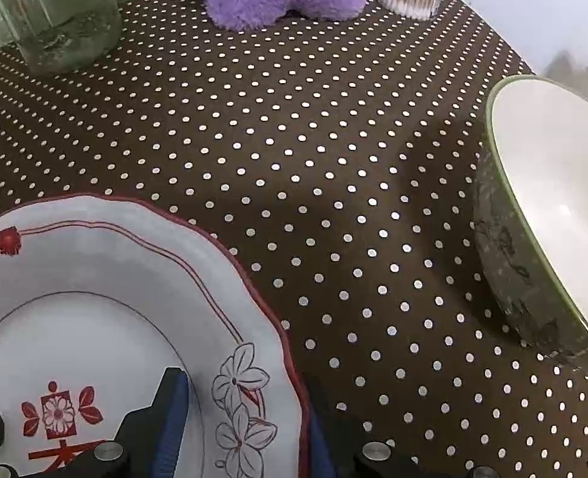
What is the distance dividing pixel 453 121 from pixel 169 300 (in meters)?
0.186

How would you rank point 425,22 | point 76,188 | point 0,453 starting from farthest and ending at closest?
point 425,22 > point 76,188 > point 0,453

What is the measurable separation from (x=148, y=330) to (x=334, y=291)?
72mm

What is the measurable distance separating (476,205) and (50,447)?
180 mm

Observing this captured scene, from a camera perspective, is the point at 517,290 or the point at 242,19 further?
the point at 242,19

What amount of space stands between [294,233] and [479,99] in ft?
0.553

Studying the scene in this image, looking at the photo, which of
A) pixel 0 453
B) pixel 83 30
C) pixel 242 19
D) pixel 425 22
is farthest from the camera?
pixel 425 22

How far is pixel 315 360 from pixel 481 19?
36.6 centimetres

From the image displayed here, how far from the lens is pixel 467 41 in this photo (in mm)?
261

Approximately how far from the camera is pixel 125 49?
228 mm

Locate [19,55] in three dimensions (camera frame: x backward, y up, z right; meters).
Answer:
(-0.241, 0.178, -0.235)

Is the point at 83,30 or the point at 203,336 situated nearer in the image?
the point at 203,336

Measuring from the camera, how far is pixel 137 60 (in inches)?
8.59

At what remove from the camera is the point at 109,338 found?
0.398 ft

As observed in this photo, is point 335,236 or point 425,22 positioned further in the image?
point 425,22

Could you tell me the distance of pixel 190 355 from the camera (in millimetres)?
113

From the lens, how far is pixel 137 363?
0.119 metres

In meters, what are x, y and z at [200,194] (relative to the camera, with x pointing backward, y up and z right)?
(-0.164, 0.021, -0.042)

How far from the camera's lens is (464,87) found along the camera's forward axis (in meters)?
0.222

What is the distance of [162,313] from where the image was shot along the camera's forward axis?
0.389 feet

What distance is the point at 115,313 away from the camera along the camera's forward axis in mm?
124

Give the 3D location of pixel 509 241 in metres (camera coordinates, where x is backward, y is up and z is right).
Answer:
(-0.095, 0.001, 0.062)
